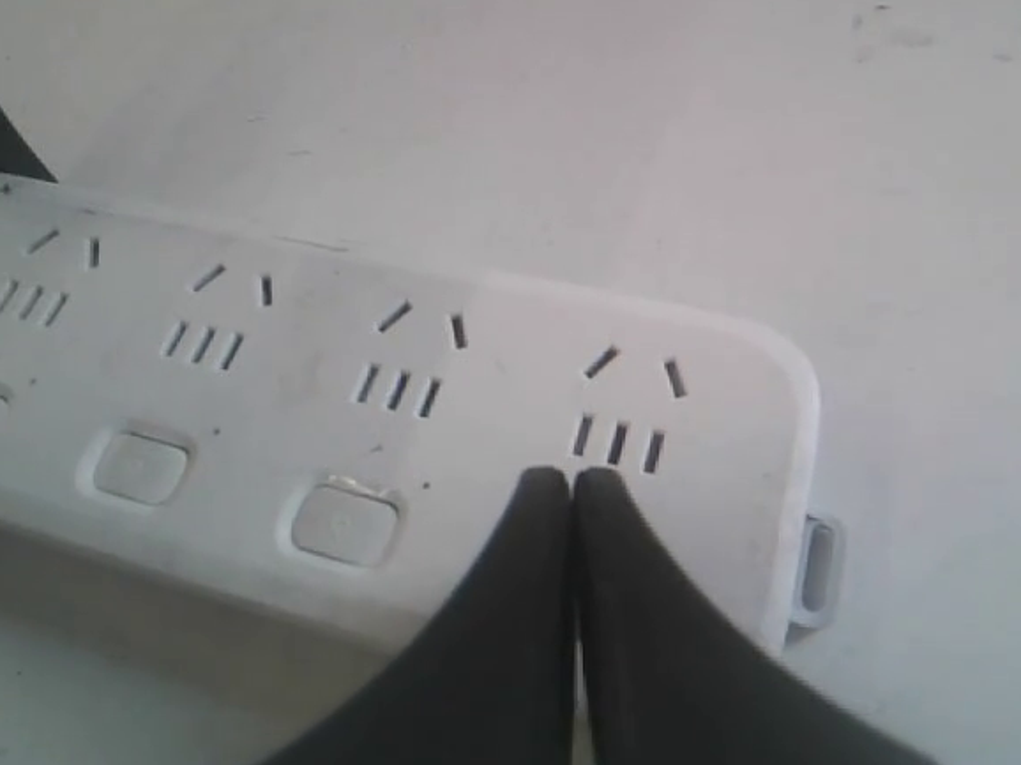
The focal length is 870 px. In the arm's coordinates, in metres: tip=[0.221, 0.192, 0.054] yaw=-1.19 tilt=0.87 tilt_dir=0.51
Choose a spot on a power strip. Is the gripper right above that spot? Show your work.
Power strip: pixel (415, 421)
Going straight down, the gripper lands at: (581, 604)
Offset right in the image ≈ -0.023 m
Offset up in the image ≈ 0.022 m
Image right, in the arm's axes = (cos(yaw), sin(yaw)) = (cos(-1.19), sin(-1.19)) = (0.372, -0.928)
Image up, in the arm's axes = (-sin(yaw), cos(yaw)) = (0.928, 0.372)
Move = offset right × image right + offset up × image up = -0.023 × (0.372, -0.928) + 0.022 × (0.928, 0.372) = (0.012, 0.030) m
Goal = tip + move = (0.221, 0.192) + (0.012, 0.030) = (0.233, 0.222) m
Distance to move = √(0.012² + 0.030²) = 0.032 m
Lined up (within 0.02 m)? 0.032 ≥ 0.02, so no
